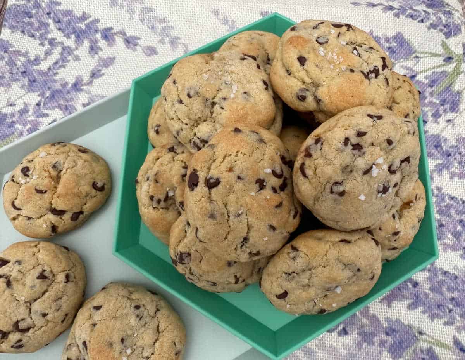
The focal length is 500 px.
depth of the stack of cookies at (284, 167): 13.3 inches.
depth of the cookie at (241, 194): 12.8 inches.
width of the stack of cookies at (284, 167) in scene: 7.8 inches.
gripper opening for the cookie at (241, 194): 3.5 inches.
